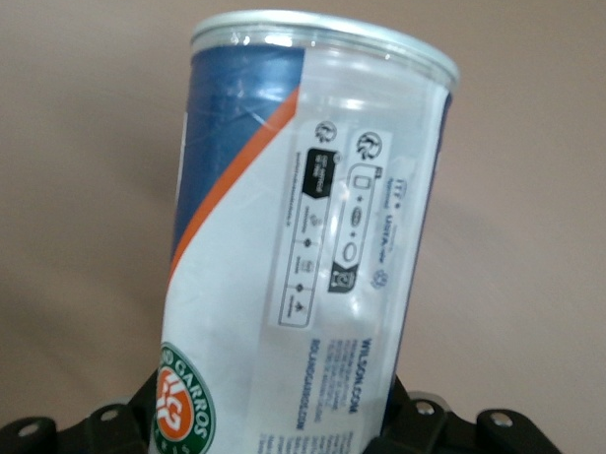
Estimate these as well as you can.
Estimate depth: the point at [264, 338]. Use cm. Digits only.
9.2
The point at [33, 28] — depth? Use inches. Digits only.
9.0
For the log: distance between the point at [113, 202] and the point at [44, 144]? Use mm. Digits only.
56
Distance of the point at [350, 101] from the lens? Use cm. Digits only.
8.5
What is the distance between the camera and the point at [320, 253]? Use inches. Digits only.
3.5
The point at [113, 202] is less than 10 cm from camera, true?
No.
